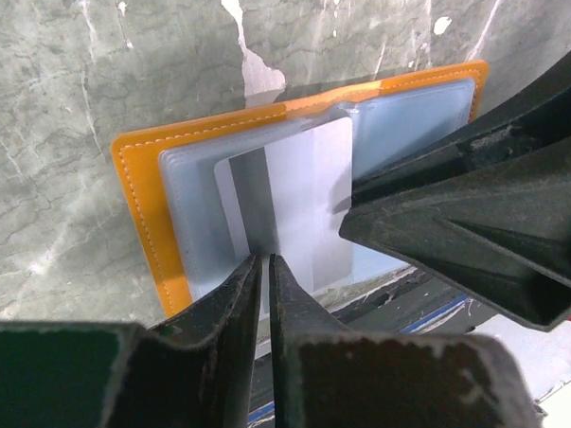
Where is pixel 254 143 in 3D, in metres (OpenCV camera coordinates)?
(-0.010, -0.023, 0.122)

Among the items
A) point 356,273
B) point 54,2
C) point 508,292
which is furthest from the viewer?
point 356,273

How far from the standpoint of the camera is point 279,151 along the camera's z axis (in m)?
0.127

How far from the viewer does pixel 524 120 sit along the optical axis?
12.5 centimetres

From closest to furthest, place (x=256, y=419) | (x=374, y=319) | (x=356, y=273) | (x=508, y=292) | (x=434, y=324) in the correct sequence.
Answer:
(x=256, y=419), (x=508, y=292), (x=356, y=273), (x=374, y=319), (x=434, y=324)

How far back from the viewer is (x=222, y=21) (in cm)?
11.1

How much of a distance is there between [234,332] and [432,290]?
0.704 ft

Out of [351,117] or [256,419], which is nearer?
[256,419]

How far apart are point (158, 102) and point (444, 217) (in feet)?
0.331

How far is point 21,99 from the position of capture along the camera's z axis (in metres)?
0.097

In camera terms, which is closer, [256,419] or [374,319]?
[256,419]

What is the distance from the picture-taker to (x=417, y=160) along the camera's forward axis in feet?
0.472

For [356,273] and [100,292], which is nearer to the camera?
[100,292]

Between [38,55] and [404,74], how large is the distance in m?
0.127

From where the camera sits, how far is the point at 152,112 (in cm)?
11.4

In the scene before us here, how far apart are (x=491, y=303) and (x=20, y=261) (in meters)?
0.164

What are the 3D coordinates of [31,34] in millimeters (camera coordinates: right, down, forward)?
(-64, -45, 92)

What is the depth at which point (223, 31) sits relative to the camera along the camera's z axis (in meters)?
0.112

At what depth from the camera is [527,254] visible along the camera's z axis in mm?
122

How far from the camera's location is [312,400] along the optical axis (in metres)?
0.030

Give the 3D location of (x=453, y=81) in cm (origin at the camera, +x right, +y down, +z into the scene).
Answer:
(7.0, -5.5, 15.5)

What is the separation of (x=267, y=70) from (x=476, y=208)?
8.3cm
